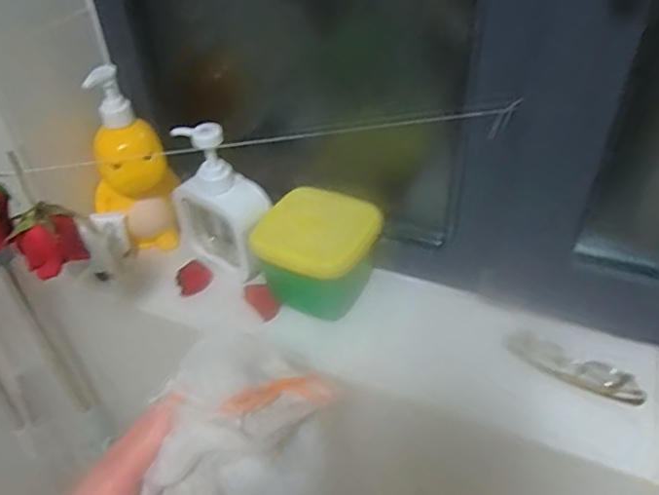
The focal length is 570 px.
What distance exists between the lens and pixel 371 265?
24.64 inches

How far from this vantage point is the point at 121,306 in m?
0.651

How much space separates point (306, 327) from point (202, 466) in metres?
0.273

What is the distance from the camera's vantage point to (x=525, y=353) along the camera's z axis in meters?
0.536

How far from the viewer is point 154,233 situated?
2.223 ft

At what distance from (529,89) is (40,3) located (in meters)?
0.457

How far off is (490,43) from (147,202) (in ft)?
1.315

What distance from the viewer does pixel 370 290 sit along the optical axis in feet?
1.988

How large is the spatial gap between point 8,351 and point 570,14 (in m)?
0.872

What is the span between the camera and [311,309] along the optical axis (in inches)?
23.71

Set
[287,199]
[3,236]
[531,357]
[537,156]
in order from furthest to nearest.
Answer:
[287,199] > [531,357] > [537,156] > [3,236]

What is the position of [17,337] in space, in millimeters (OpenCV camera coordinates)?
(-480, 138, 855)

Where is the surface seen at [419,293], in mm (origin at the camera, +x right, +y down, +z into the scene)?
(94, 49, 602)

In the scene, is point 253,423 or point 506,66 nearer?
point 253,423

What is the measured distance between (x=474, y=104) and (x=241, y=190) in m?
0.253

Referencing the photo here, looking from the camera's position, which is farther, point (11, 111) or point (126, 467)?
point (11, 111)

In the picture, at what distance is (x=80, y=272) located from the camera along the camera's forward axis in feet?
2.127

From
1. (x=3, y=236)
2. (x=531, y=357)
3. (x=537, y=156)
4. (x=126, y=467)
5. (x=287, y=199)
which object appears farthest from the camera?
(x=287, y=199)

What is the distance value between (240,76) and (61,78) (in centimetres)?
23.8

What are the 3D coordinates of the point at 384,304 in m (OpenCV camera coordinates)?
(0.058, 0.061, 0.604)

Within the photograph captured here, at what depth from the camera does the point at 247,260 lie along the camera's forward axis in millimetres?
624

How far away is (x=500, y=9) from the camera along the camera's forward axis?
429mm

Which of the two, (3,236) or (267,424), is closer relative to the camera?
(267,424)
